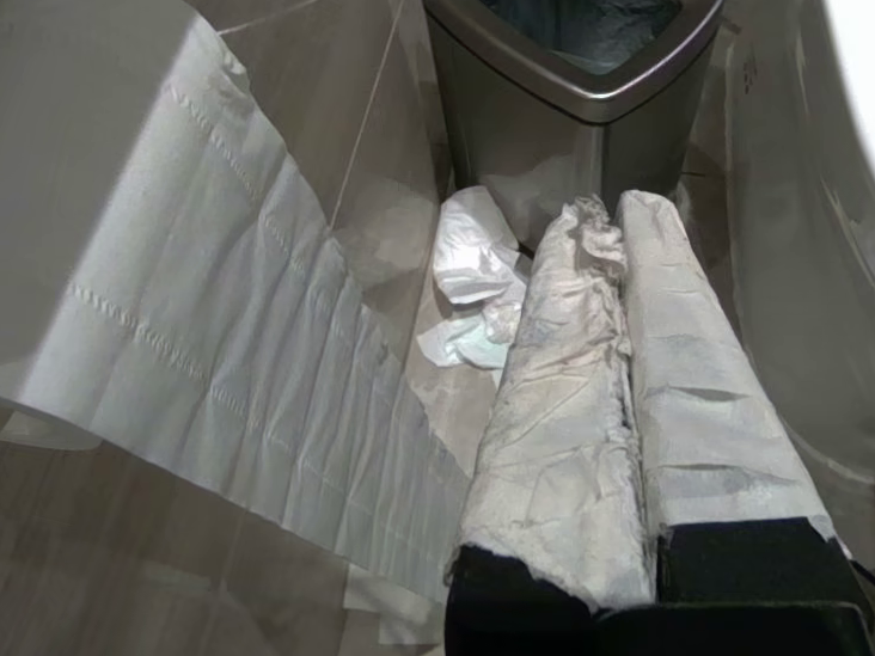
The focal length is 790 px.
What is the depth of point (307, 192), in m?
0.264
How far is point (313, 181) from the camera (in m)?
0.519
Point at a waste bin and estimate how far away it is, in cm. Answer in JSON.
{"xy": [569, 66], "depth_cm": 59.7}
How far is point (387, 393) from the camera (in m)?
0.385
